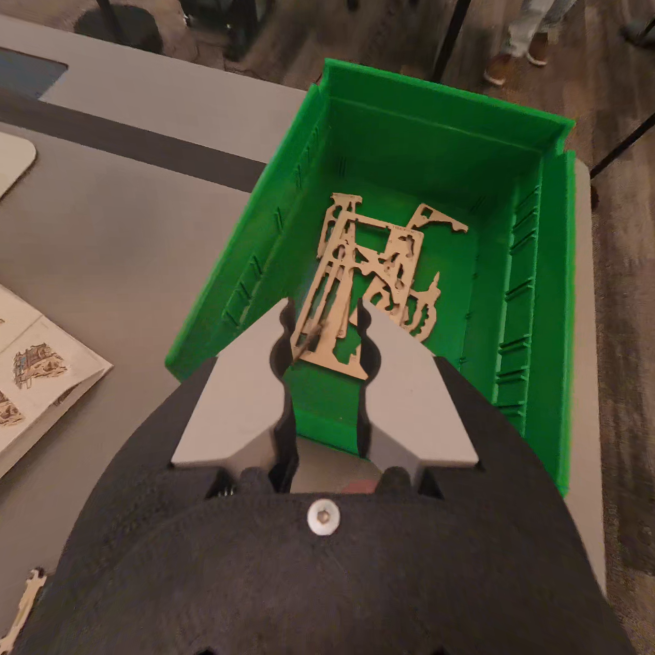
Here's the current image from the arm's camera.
The z-distance from the camera to point (623, 622) is 741 millimeters.
The depth of the green bin at (443, 92) is 228 millimeters.
Measured in 3D, the distance from the green bin at (443, 92) to the small dark scrap at (308, 340) is 236 millimeters.
The small dark scrap at (308, 340) is at a depth of 246 millimeters.
